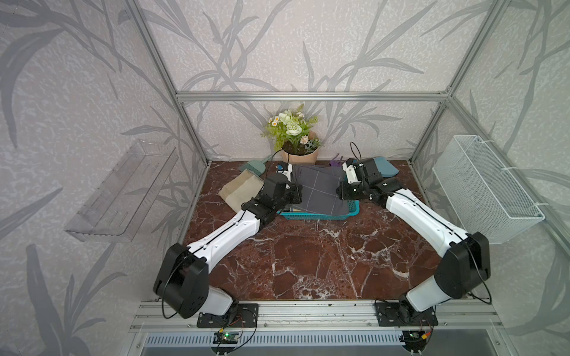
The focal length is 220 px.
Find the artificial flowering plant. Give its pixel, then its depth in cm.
(289, 130), 91.3 cm
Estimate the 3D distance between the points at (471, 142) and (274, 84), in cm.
80.7
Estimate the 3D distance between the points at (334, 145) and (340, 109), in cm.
22.2
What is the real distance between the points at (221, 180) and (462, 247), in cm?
102.9
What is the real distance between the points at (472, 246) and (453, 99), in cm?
74.0
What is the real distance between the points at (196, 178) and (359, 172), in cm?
92.2
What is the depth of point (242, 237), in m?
0.544
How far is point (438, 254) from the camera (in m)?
0.482
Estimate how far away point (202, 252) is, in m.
0.458
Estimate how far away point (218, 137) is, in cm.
115.7
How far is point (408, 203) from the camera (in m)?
0.541
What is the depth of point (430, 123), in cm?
107.8
